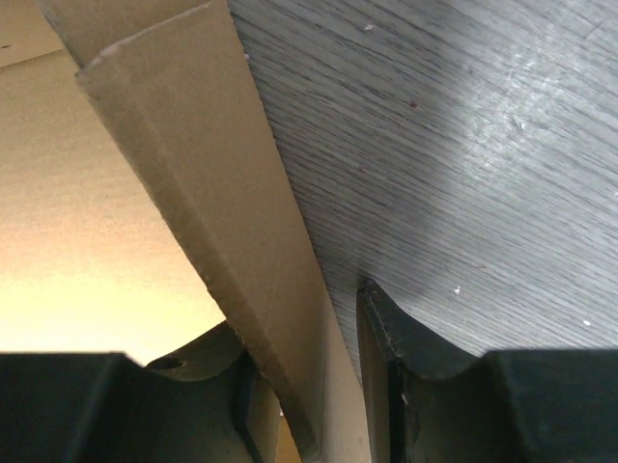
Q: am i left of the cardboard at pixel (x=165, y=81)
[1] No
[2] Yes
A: [1]
